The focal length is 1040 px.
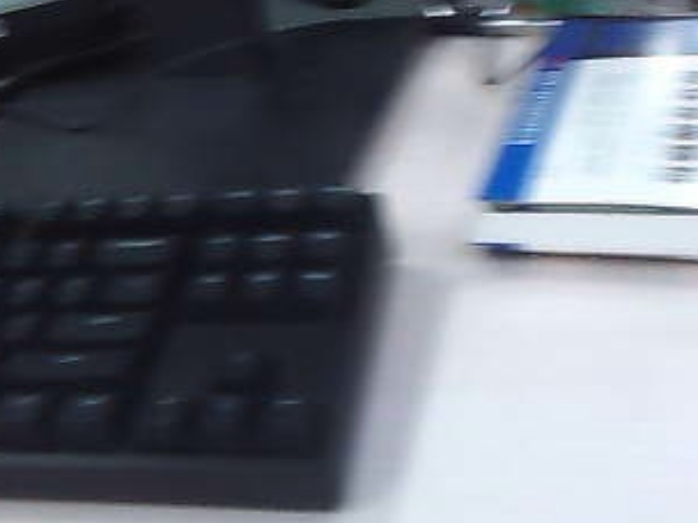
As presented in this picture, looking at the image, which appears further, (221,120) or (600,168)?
(221,120)

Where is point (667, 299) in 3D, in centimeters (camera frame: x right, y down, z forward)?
(11.0, 1.3, 37.7)

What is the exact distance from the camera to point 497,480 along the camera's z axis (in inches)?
12.40

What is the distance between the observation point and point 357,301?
0.35 metres

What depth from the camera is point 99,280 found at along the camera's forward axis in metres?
0.37

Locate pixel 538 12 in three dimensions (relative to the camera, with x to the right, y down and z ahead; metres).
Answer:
(0.106, -0.140, 0.595)

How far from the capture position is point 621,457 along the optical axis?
317mm

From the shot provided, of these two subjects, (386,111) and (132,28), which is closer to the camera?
(386,111)

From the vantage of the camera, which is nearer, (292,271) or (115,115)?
(292,271)

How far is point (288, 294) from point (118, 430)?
0.238ft

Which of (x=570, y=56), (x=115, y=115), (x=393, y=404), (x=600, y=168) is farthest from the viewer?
(x=115, y=115)

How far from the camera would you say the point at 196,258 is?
0.37m

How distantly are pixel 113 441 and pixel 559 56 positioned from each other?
304mm

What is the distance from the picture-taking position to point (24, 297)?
0.36 meters

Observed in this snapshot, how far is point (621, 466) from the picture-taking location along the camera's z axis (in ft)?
1.03

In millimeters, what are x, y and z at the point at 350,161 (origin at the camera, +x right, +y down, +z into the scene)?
(1, -46, 479)

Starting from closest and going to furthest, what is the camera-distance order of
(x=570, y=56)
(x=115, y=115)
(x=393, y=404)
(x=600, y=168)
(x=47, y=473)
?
(x=47, y=473) → (x=393, y=404) → (x=600, y=168) → (x=570, y=56) → (x=115, y=115)

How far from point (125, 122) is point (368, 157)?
146 mm

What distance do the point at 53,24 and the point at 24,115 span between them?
0.199ft

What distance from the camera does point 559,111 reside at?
46.0cm

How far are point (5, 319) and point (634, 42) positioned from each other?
32.2cm

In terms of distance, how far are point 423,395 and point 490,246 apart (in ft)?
0.27

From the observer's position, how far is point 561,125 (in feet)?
1.47
